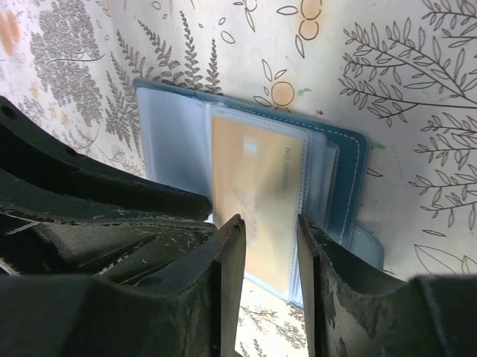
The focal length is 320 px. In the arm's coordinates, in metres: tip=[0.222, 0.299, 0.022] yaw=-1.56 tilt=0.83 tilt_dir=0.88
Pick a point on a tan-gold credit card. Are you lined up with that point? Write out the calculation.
Tan-gold credit card: pixel (257, 154)
Going straight down, the gripper lands at: (284, 214)
Error right in the image ≈ -0.016 m
Error up in the image ≈ 0.027 m
Image right, in the arm's axes = (cos(yaw), sin(yaw)) = (cos(-1.56), sin(-1.56)) = (0.011, -1.000)
Image up, in the arm's axes = (-sin(yaw), cos(yaw)) = (1.000, 0.011)
Move = error right × image right + error up × image up = -0.016 × (0.011, -1.000) + 0.027 × (1.000, 0.011) = (0.027, 0.016) m
Goal = tip + move = (0.222, 0.299) + (0.027, 0.016) = (0.249, 0.315) m
Distance to move = √(0.027² + 0.016²) = 0.031 m
Lined up (within 0.02 m)? 0.031 ≥ 0.02, so no
